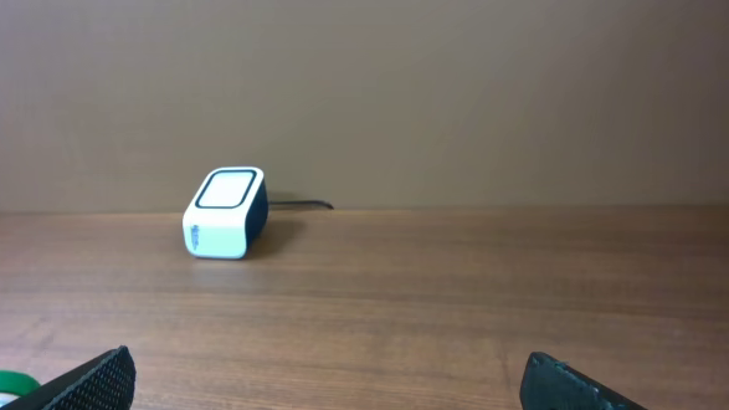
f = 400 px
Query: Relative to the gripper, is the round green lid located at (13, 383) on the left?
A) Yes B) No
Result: A) Yes
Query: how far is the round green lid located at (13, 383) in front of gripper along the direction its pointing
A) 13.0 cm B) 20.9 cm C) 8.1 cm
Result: A) 13.0 cm
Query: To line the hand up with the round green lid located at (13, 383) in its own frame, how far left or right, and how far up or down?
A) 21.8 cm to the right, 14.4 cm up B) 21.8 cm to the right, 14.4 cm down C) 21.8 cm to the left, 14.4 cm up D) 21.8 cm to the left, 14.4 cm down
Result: D) 21.8 cm to the left, 14.4 cm down
